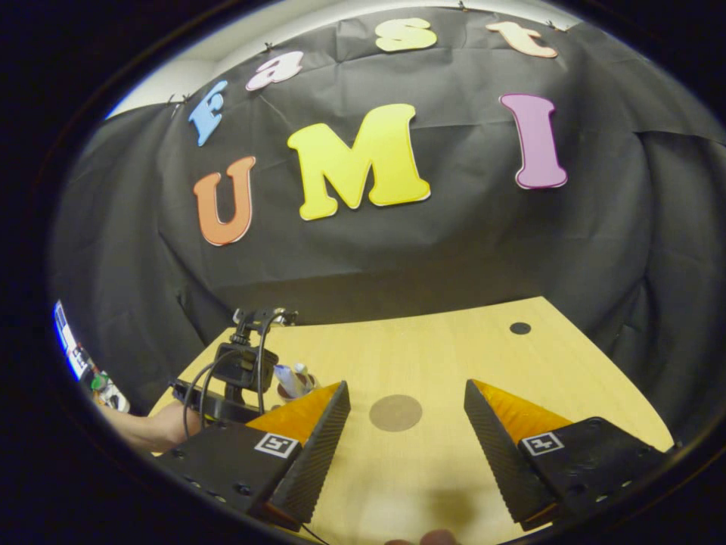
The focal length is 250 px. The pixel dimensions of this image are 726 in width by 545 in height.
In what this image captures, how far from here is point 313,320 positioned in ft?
2.50

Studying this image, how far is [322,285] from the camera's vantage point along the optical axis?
2.342 feet

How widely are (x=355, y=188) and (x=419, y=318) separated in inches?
17.30

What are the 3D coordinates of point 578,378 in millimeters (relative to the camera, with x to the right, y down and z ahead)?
(391, 215, 286)

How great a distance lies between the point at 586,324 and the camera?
0.57 meters

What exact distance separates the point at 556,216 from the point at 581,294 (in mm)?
306

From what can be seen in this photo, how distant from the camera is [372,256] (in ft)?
2.16

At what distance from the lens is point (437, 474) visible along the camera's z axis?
8.68 inches

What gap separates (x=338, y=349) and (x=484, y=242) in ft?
1.61

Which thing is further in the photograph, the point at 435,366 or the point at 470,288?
the point at 470,288

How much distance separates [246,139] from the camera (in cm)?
66.7

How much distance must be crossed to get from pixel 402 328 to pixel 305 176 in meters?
0.56

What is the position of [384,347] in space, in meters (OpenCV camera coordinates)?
(0.050, 0.205, 0.577)

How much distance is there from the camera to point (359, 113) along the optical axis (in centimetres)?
56.8

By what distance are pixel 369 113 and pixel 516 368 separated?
2.602 ft

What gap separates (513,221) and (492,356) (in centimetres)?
39.2

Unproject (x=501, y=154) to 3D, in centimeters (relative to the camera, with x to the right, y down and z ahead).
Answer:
(33.4, -36.1, 50.4)

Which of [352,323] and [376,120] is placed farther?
[352,323]

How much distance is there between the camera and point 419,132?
21.49 inches

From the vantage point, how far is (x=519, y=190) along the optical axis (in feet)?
1.71

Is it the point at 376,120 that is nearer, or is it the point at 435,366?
the point at 435,366
